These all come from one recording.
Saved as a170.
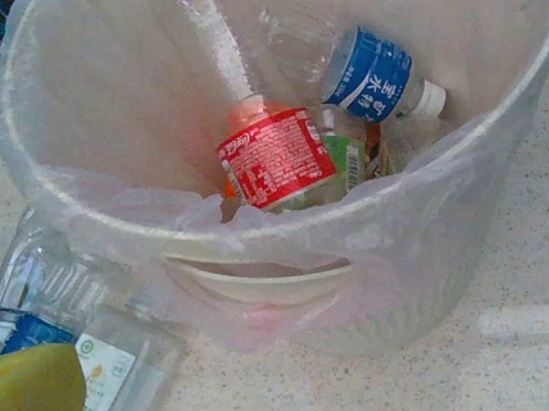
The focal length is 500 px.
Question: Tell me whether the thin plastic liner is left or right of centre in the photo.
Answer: left

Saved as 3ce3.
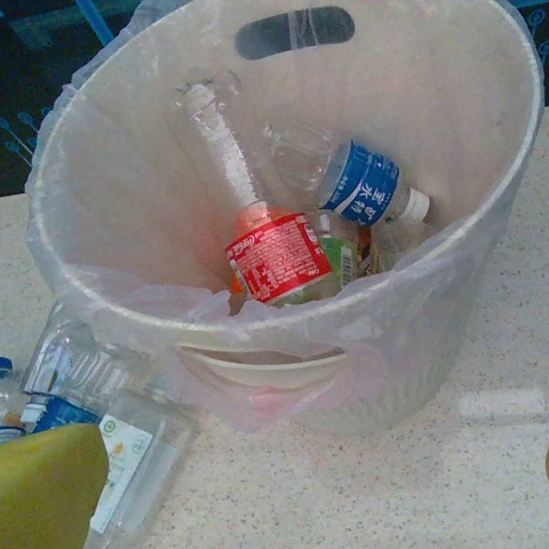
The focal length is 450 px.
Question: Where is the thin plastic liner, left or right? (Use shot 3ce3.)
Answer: left

